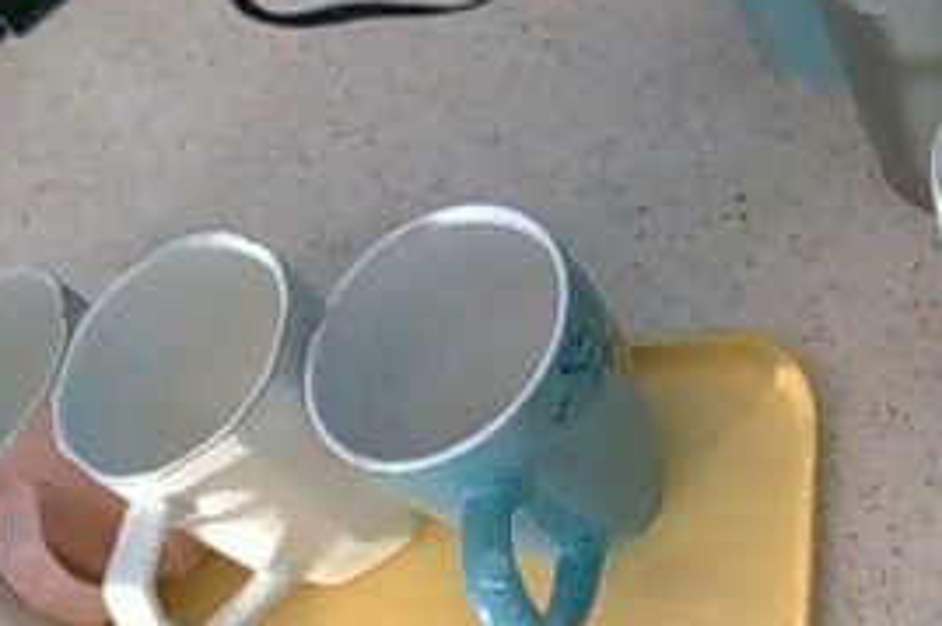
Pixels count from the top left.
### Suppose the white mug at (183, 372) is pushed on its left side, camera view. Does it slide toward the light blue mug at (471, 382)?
Yes

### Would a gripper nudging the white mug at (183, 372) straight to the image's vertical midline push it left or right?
Right

